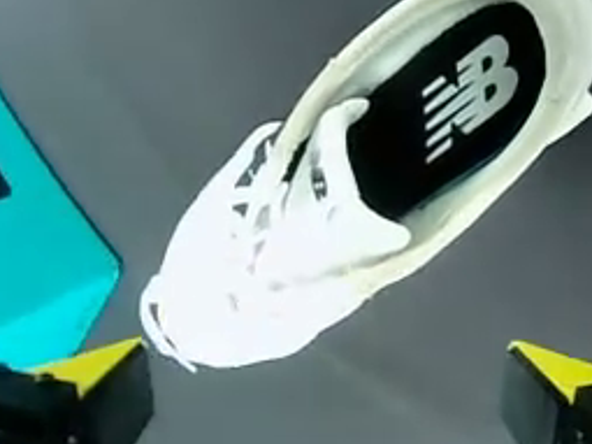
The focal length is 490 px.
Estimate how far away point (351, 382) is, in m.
0.301
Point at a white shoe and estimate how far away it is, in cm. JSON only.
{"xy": [263, 242], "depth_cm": 20.5}
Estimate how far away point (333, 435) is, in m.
0.315
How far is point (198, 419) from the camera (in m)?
0.363
